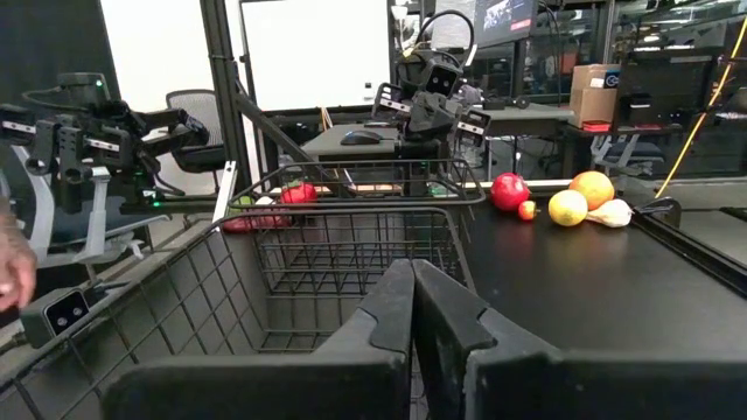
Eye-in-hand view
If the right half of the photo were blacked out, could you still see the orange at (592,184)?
No.
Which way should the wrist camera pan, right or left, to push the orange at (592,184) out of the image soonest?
Left.
